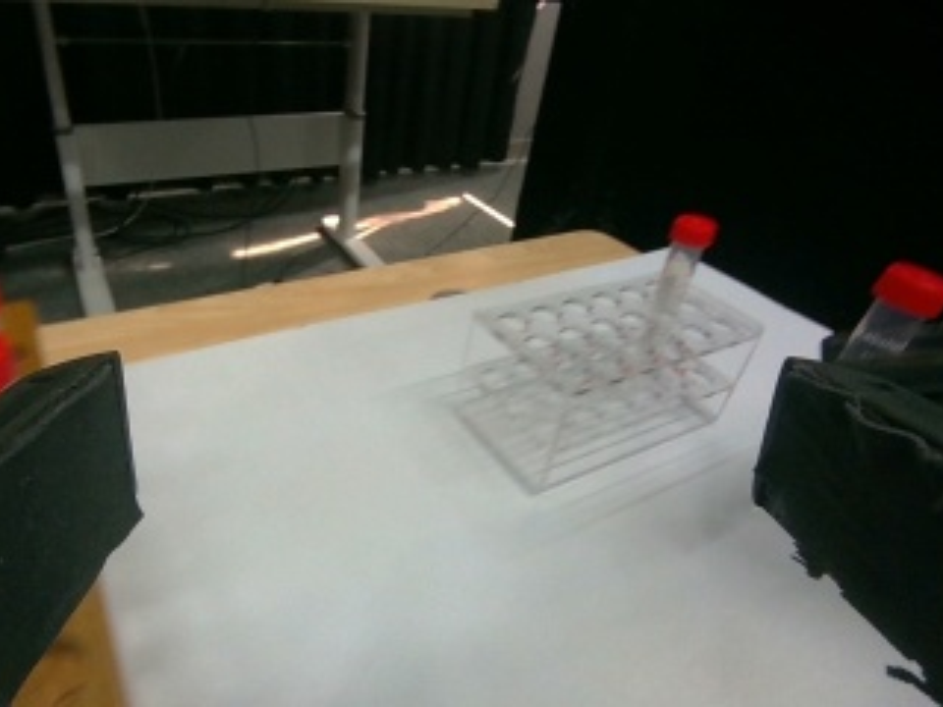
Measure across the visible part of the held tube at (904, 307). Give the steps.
Real size ≈ 3.1 cm
Edge pixels: (884, 352), (923, 270)
Apparent size = √((923 − 884)² + (352 − 270)²) = 91 px
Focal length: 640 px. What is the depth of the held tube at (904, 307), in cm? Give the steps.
Distance from the camera = focal length × real size / apparent size = 640 × 3.1 / 91 = 21.8 cm
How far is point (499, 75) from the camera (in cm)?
247.5
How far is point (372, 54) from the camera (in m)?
2.176
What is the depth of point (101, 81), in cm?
169.8
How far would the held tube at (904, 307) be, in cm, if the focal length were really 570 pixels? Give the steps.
Distance from the camera = focal length × real size / apparent size = 570 × 3.1 / 91 = 19.4 cm
